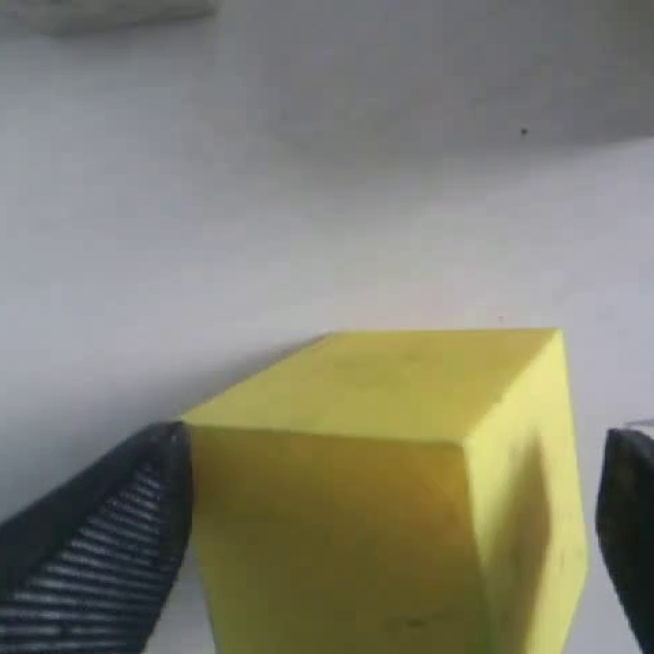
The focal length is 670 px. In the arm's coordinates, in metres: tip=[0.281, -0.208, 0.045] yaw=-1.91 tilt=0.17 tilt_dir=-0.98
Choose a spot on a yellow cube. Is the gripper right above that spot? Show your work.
Yellow cube: pixel (388, 510)
Spot straight below the gripper: (406, 475)
Error right in the image ≈ -0.005 m
Error up in the image ≈ 0.005 m, ignoring height (the point only appears below the landing spot because of the viewpoint)
Image right, in the arm's axes = (cos(yaw), sin(yaw)) = (cos(-1.91), sin(-1.91)) = (-0.333, -0.943)
Image up, in the arm's axes = (-sin(yaw), cos(yaw)) = (0.943, -0.333)
Move = error right * image right + error up * image up = -0.005 * (-0.333, -0.943) + 0.005 * (0.943, -0.333) = (0.006, 0.003) m
Goal = tip + move = (0.281, -0.208) + (0.006, 0.003) = (0.287, -0.205) m
Length of the move = sqrt(0.006^2 + 0.003^2) = 0.007 m
Lined up (within 0.02 m)? 0.007 < 0.02, so yes
